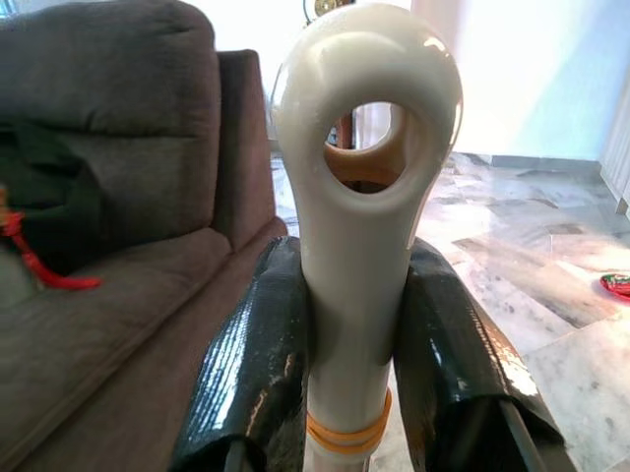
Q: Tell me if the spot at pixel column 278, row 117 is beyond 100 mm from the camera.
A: No.
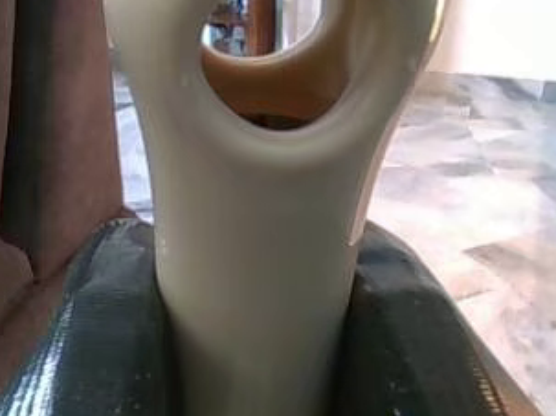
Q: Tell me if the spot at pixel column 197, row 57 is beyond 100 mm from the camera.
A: No.
